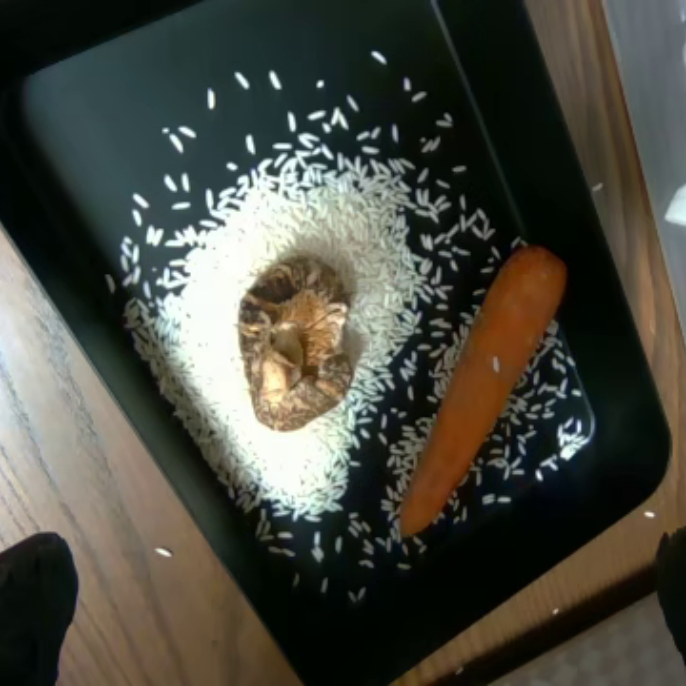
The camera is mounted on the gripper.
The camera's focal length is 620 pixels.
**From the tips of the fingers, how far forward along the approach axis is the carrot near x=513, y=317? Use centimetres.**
16.1 cm from the fingertips.

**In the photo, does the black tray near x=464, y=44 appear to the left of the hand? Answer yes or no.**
No

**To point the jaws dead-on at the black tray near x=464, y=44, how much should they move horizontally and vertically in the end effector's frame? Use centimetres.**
Move the gripper 3.9 cm to the right and 7.1 cm up.

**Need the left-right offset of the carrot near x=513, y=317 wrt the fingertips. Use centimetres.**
Estimate: 5.9 cm to the right.

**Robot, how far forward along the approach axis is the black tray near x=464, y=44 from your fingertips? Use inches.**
About 8.0 in, forward only.

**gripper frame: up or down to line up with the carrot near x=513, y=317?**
To aim directly at the carrot near x=513, y=317, the end effector must shift, in its own frame, down.

